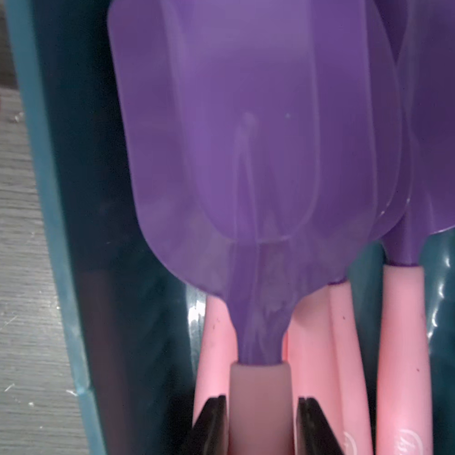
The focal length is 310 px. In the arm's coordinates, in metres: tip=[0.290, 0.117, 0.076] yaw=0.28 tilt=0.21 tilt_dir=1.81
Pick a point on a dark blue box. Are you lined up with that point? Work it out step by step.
Dark blue box: pixel (58, 197)
Going straight down, the gripper lands at: (271, 413)
Error right in the image ≈ -0.054 m
Error up in the image ≈ 0.061 m
Image right, in the arm's axes = (cos(yaw), sin(yaw)) = (cos(0.28), sin(0.28)) = (0.961, 0.276)
Image up, in the arm's axes = (-sin(yaw), cos(yaw)) = (-0.276, 0.961)
Move = error right × image right + error up × image up = -0.054 × (0.961, 0.276) + 0.061 × (-0.276, 0.961) = (-0.069, 0.044) m
New position = tip + move = (0.290, 0.117) + (-0.069, 0.044) = (0.221, 0.161) m
Distance to move = √((-0.069)² + 0.044²) = 0.082 m
Lined up (within 0.02 m)? 0.082 ≥ 0.02, so no
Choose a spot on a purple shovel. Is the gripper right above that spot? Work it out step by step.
Purple shovel: pixel (253, 126)
Going straight down, the gripper lands at: (271, 413)
Error right in the image ≈ -0.005 m
Error up in the image ≈ 0.078 m
Image right, in the arm's axes = (cos(yaw), sin(yaw)) = (cos(0.28), sin(0.28)) = (0.961, 0.276)
Image up, in the arm's axes = (-sin(yaw), cos(yaw)) = (-0.276, 0.961)
Move = error right × image right + error up × image up = -0.005 × (0.961, 0.276) + 0.078 × (-0.276, 0.961) = (-0.026, 0.074) m
New position = tip + move = (0.290, 0.117) + (-0.026, 0.074) = (0.264, 0.191) m
Distance to move = √((-0.026)² + 0.074²) = 0.078 m
Lined up (within 0.02 m)? 0.078 ≥ 0.02, so no
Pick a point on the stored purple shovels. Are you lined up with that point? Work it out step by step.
Stored purple shovels: pixel (449, 102)
Going straight down, the gripper lands at: (271, 413)
Error right in the image ≈ 0.067 m
Error up in the image ≈ 0.090 m
Image right, in the arm's axes = (cos(yaw), sin(yaw)) = (cos(0.28), sin(0.28)) = (0.961, 0.276)
Image up, in the arm's axes = (-sin(yaw), cos(yaw)) = (-0.276, 0.961)
Move = error right × image right + error up × image up = 0.067 × (0.961, 0.276) + 0.090 × (-0.276, 0.961) = (0.040, 0.105) m
New position = tip + move = (0.290, 0.117) + (0.040, 0.105) = (0.330, 0.222) m
Distance to move = √(0.040² + 0.105²) = 0.112 m
Lined up (within 0.02 m)? 0.112 ≥ 0.02, so no
